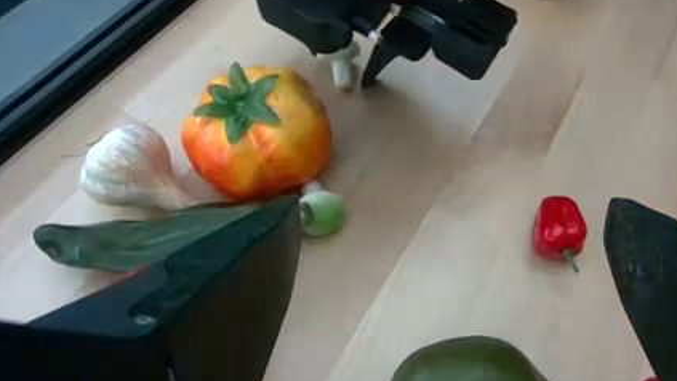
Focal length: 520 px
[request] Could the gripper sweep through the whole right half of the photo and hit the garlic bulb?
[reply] no
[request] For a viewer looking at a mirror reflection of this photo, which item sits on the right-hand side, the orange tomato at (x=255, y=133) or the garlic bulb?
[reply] the garlic bulb
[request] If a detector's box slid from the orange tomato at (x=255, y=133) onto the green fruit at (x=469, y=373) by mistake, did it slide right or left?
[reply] right
